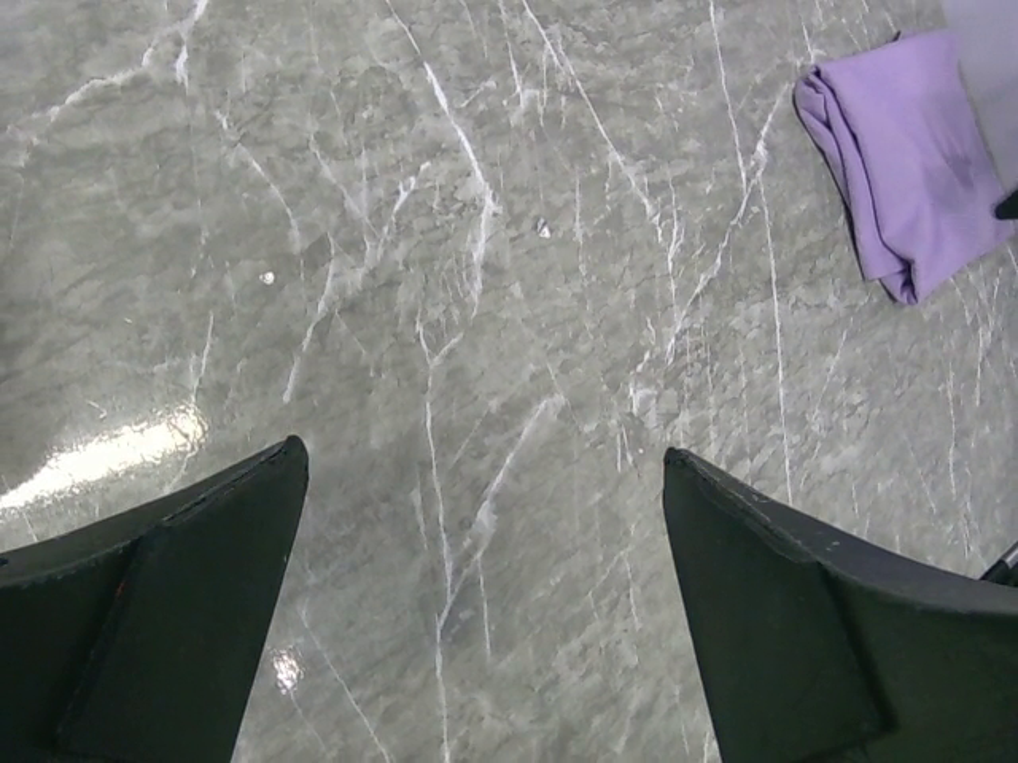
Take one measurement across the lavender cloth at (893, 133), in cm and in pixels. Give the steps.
Actual size: about 23.1 cm
Opposite edges: (867, 52), (942, 282)
Size in pixels = sqrt((942 - 867)^2 + (282 - 52)^2) = 242 px
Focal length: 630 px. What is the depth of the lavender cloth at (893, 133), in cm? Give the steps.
Distance = focal length * actual size / size in pixels = 630 * 23.1 / 242 = 60.1 cm
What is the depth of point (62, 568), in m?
0.074
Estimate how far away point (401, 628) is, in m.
0.337
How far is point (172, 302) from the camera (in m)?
0.310
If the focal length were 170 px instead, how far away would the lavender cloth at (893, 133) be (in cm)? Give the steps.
Distance = focal length * actual size / size in pixels = 170 * 23.1 / 242 = 16.2 cm
